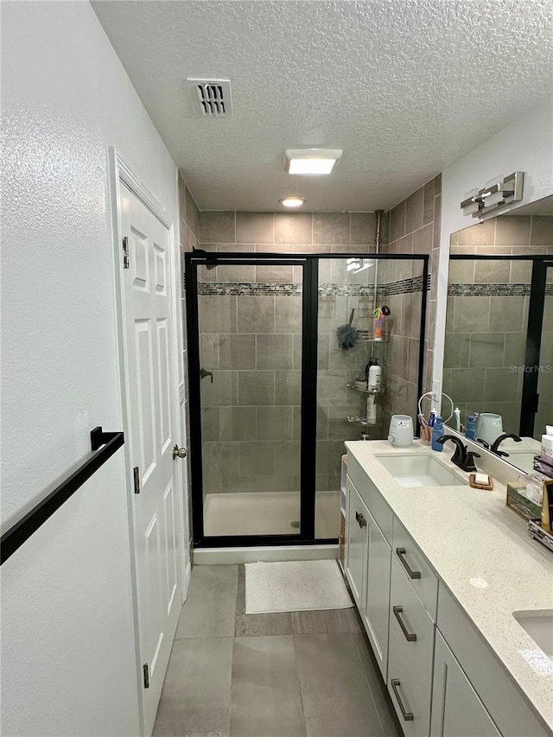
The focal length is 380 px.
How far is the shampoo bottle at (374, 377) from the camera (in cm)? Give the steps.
Edge pixels: (375, 362), (373, 393)
Real size ≈ 22.6 cm
Size in pixels = √((375 - 373)² + (393 - 362)²) = 31 px
Depth = focal length · real size / size in pixels = 380 · 22.6 / 31 = 277.0 cm
